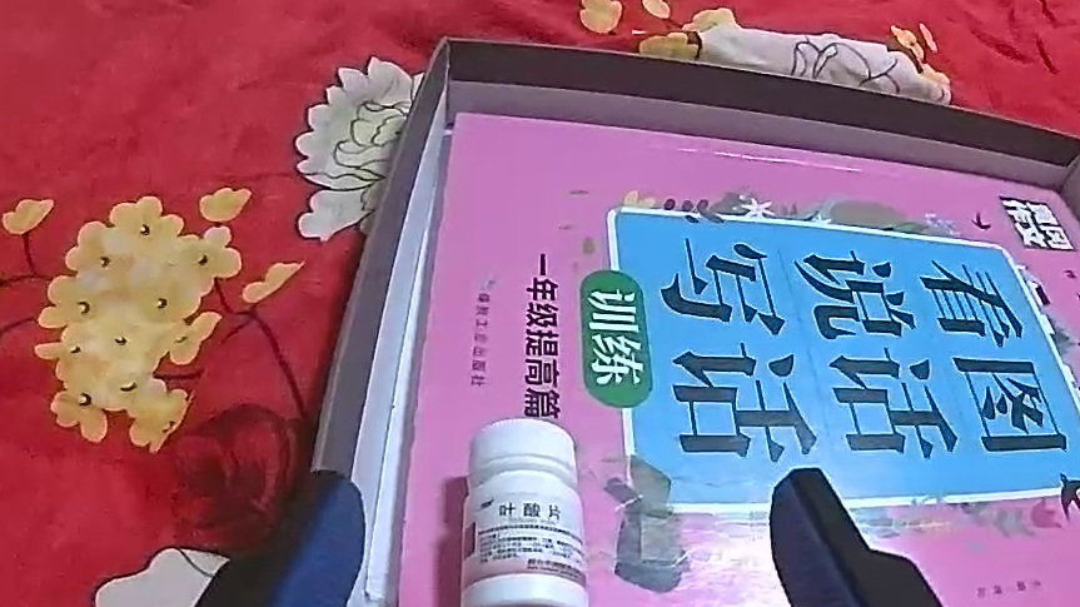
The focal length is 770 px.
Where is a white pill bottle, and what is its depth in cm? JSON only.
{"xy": [521, 512], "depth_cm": 15.5}
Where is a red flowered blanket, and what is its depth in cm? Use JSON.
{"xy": [14, 359], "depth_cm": 18.1}
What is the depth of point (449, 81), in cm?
28.7
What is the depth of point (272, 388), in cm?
19.6
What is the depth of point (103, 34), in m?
0.293
